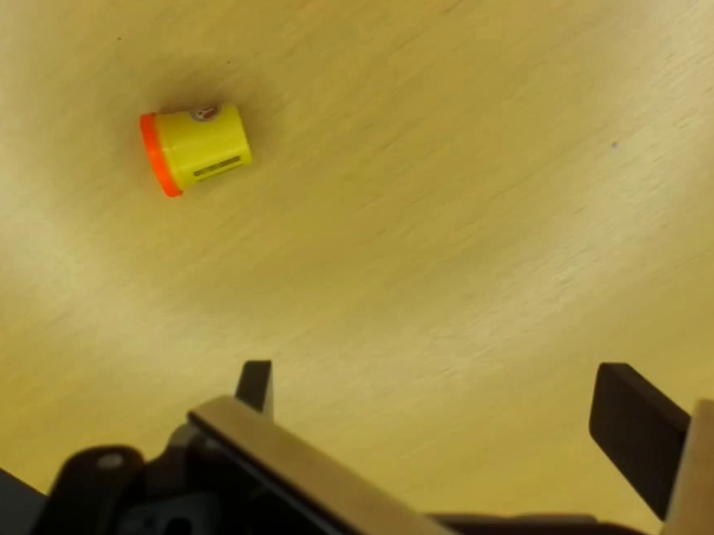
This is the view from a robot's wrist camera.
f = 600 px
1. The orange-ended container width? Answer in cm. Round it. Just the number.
4
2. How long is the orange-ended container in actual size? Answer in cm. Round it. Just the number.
6
